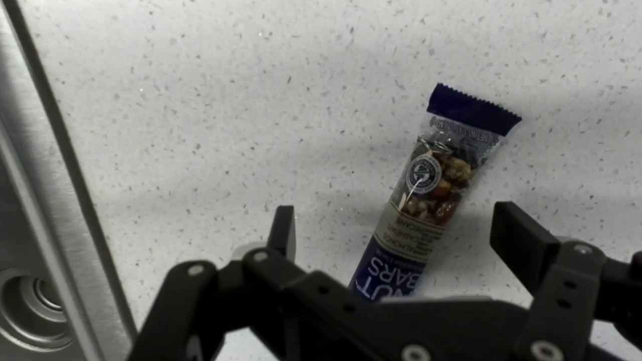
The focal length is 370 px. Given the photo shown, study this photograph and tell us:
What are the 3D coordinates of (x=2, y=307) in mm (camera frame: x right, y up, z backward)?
(-381, -155, -433)

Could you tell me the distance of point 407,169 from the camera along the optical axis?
196mm

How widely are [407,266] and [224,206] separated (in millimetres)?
111

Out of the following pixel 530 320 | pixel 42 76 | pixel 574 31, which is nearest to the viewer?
pixel 530 320

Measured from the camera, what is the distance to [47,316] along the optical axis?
0.445 metres

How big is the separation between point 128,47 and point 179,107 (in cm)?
3.8

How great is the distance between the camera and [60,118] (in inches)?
8.12

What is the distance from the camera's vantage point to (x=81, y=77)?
7.80 inches

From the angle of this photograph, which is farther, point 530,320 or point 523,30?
point 523,30

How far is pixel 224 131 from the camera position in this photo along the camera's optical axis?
20.3 centimetres

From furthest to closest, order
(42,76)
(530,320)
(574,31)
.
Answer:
1. (42,76)
2. (574,31)
3. (530,320)

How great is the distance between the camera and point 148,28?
0.188 m

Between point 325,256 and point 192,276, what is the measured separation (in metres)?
0.131

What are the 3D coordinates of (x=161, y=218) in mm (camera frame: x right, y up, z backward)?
(-100, -26, -224)

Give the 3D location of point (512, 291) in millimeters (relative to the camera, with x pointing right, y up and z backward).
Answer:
(116, -71, -226)

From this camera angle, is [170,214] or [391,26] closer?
[391,26]

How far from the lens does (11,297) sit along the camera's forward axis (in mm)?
436

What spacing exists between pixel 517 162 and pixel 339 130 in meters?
0.098

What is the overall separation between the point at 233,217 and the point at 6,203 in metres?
0.145

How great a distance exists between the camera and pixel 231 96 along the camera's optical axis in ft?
0.645

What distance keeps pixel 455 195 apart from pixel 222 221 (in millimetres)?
135

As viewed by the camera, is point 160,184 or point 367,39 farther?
point 160,184

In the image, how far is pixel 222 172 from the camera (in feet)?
0.694
